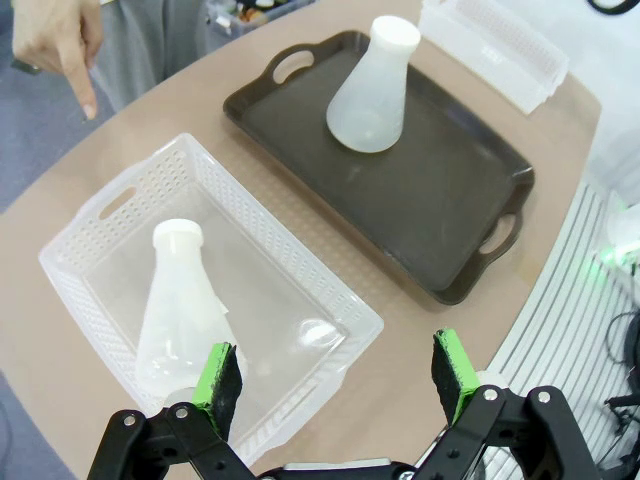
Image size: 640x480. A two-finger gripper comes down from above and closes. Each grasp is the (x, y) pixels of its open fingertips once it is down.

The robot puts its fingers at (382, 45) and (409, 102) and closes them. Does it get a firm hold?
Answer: No

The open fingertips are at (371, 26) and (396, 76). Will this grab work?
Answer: Yes

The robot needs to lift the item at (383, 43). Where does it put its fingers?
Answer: [[354, 42], [418, 69]]

